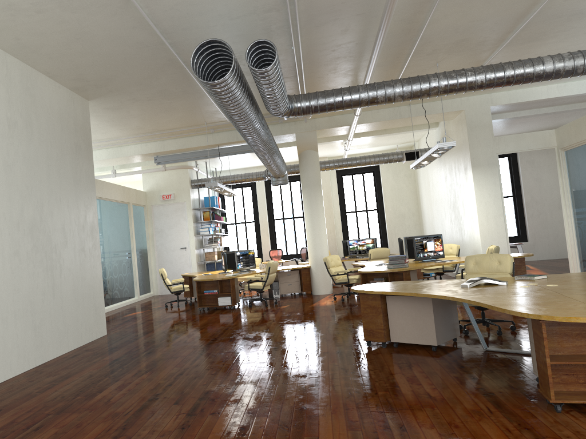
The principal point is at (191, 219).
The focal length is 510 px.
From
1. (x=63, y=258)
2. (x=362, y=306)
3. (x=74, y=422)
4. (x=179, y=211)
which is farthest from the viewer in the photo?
(x=179, y=211)

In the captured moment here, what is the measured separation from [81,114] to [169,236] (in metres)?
8.16

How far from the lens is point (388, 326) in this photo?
6.41m

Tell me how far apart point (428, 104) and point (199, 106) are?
5.68m

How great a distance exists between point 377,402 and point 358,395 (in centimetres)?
26

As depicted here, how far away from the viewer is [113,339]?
8843 millimetres

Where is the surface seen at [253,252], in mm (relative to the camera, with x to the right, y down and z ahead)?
(1638, 867, 13372)

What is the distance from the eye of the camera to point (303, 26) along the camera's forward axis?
7.15m

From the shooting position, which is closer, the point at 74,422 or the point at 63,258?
the point at 74,422

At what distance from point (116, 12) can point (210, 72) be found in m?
1.39

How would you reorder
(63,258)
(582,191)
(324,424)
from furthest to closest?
(582,191), (63,258), (324,424)

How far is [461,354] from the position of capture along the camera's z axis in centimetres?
570

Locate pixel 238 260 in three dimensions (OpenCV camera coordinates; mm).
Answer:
(1202, 1040, 12894)

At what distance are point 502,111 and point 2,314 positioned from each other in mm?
13760

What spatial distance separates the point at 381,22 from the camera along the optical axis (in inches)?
248

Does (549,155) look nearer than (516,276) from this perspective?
No

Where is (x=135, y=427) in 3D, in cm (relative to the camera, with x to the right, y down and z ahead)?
(-47, 175, 426)

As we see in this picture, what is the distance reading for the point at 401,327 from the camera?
6249 mm

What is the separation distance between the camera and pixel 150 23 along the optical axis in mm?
6520

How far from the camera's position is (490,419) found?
375 cm

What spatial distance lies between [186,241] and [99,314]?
25.6ft

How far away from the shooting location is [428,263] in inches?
397
